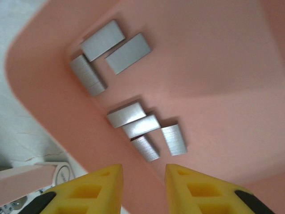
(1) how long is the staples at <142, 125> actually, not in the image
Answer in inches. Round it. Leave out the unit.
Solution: 1
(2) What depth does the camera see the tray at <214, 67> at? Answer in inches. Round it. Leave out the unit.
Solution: 4
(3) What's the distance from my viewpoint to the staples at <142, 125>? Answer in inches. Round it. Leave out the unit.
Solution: 5
